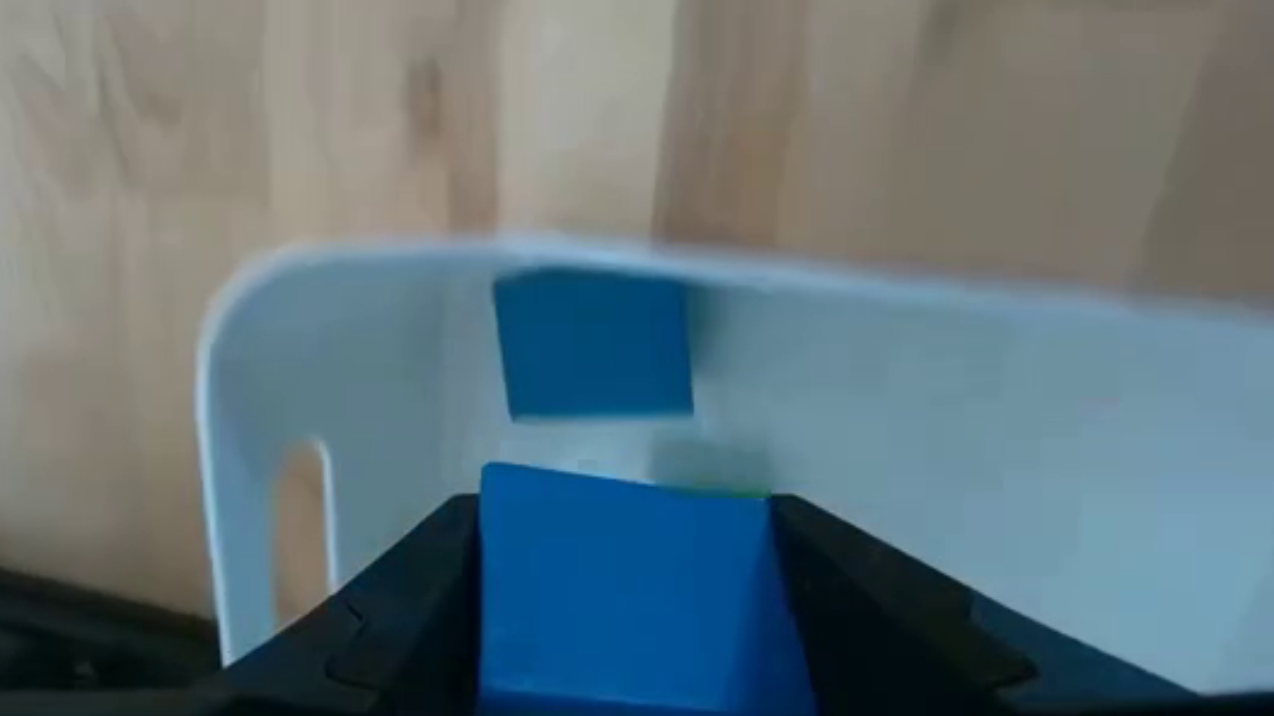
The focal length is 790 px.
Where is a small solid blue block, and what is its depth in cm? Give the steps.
Position in the image: (591, 327)
Opposite edges: (502, 345), (686, 341)
Size in pixels = √((686 - 502)² + (345 - 341)²) = 184 px
Physical size ≈ 3.8 cm
Distance from the camera = focal length · physical size / size in pixels = 790 · 3.8 / 184 = 16.3 cm
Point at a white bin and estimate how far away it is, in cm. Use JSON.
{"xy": [1057, 436], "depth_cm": 16.3}
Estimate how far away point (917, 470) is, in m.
0.173
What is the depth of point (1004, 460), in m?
0.167
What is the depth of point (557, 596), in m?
0.085
